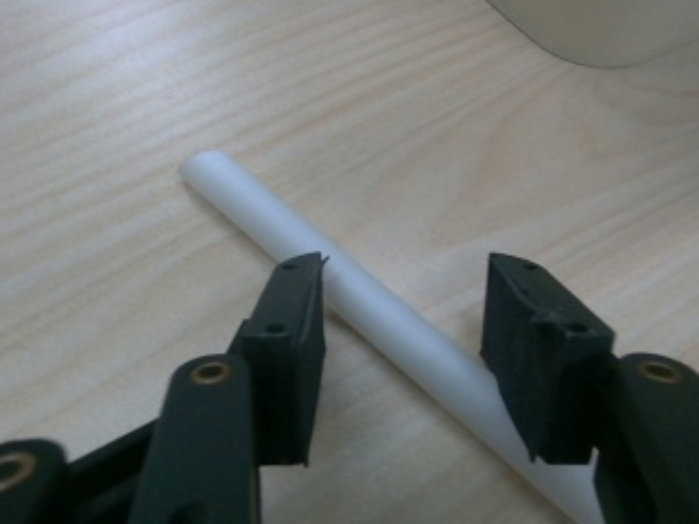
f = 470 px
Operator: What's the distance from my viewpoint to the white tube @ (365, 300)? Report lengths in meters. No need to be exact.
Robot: 0.11 meters
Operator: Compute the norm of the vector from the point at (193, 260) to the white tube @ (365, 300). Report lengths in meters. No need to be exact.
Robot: 0.05 meters
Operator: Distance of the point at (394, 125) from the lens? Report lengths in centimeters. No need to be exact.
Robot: 14 centimeters
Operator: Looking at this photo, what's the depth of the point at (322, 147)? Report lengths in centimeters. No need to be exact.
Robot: 14 centimeters
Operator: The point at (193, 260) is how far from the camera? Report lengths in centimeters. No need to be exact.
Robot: 12 centimeters
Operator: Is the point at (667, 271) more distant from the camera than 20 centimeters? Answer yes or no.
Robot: no
